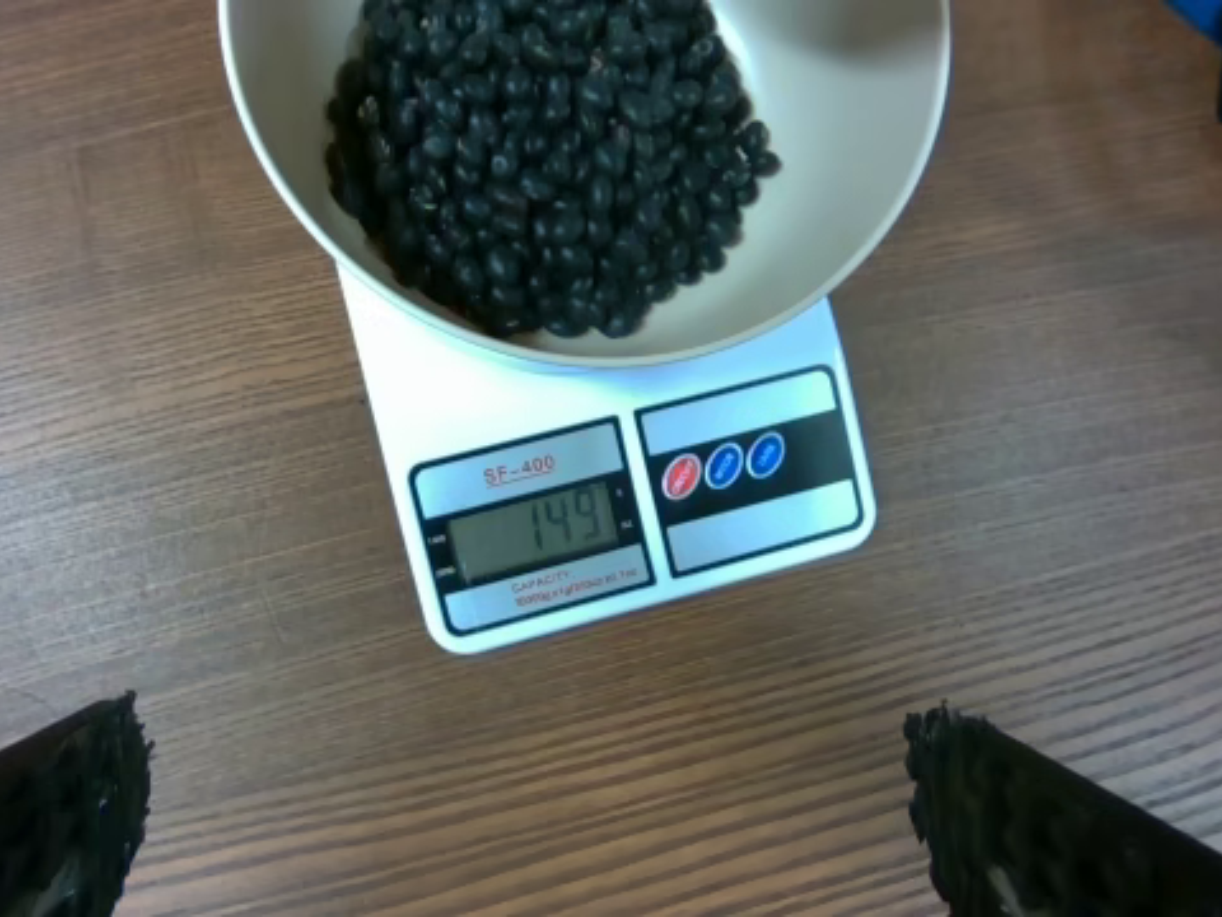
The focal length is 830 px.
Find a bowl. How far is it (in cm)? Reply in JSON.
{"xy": [843, 59], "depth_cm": 22.7}
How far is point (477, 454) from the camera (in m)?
0.257
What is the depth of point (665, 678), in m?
0.280
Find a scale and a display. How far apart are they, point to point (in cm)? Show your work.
Scale: pixel (607, 487), depth ≈ 26.3 cm
Display: pixel (515, 536), depth ≈ 26.0 cm
Difference in the image plane ≈ 3.3 cm
Depth difference = 26.3 − 26.0 = 0.3 cm
Straight-line distance = √(difference in the image plane² + depth difference²) = √(3.3² + 0.3²) = 3.3 cm
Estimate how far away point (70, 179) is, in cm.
27.4
